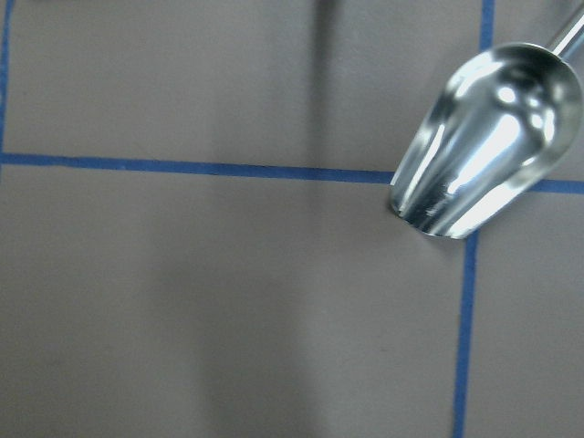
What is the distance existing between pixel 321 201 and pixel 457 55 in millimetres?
160

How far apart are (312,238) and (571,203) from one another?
8.13 inches

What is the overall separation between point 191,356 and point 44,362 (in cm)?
12.7

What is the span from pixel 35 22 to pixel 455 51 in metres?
0.356

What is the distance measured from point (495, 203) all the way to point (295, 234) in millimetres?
154

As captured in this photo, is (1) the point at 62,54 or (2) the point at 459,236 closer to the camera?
(2) the point at 459,236

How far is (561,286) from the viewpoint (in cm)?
33.2

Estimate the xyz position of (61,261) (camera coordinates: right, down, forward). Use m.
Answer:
(-0.196, 0.037, 0.356)

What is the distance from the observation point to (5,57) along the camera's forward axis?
36.3cm

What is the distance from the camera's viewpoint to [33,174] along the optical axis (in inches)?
14.13

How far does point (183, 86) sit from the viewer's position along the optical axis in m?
0.353

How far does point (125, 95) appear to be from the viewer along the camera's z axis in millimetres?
355

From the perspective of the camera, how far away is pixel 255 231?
0.347 meters

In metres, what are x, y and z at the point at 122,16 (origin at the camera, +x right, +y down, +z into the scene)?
(-0.144, -0.170, 0.357)

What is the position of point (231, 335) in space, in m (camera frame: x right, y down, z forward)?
(-0.051, 0.097, 0.346)

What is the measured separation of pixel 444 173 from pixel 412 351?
143mm

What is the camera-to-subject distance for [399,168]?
0.330m

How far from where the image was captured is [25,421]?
1.168 ft

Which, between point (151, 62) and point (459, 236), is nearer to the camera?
point (459, 236)

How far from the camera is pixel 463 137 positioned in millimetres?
316

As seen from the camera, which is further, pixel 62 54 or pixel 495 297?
pixel 62 54
